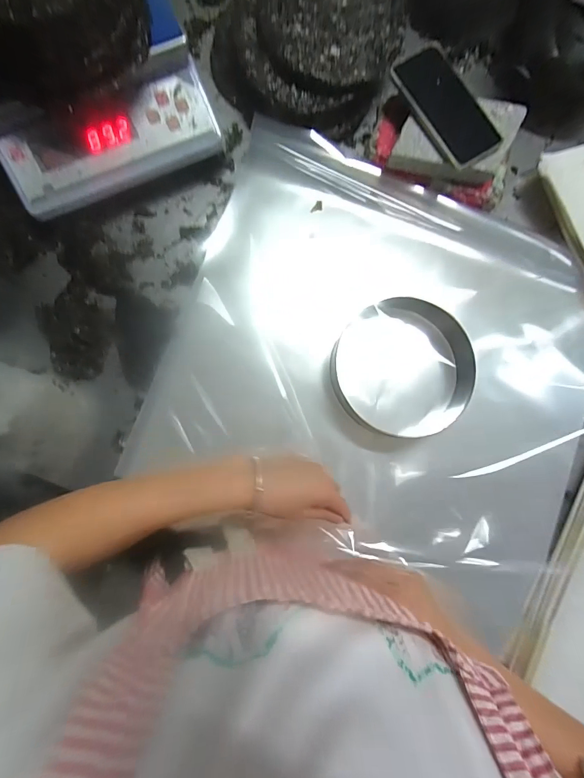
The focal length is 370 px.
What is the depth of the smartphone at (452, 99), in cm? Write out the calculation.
Edge pixels: (409, 56), (480, 160)
Physical span across the view ≈ 16.6 cm
Span in pixels = √((480 − 409)² + (160 − 56)²) = 126 px
Depth = focal length × physical span ÷ span in pixels = 370 × 16.6 ÷ 126 = 48.7 cm
